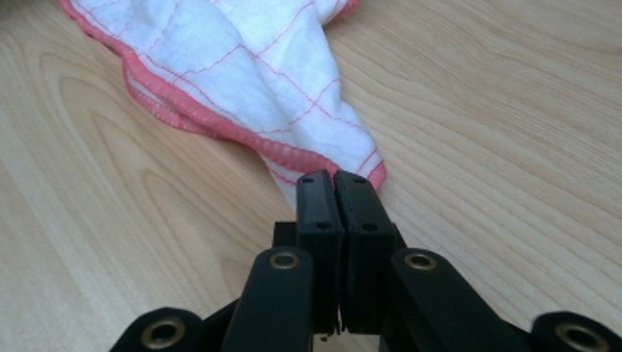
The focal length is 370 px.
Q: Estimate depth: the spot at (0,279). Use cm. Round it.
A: 14cm
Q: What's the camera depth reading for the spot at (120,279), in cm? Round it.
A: 14cm
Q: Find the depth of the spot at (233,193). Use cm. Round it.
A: 16cm
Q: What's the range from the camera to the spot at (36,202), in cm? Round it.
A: 16cm
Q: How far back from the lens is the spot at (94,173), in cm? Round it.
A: 16cm
